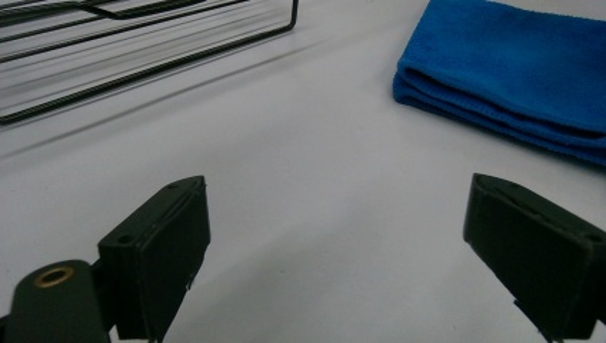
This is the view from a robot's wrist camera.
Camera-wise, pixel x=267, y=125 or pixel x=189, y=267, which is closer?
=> pixel x=189, y=267
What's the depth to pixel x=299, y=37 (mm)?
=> about 240 mm
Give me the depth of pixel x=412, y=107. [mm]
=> about 201 mm
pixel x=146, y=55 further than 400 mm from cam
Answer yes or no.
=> no
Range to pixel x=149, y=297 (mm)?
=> about 63 mm
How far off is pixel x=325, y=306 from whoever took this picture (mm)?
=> about 126 mm
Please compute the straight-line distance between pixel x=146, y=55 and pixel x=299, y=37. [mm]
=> about 112 mm
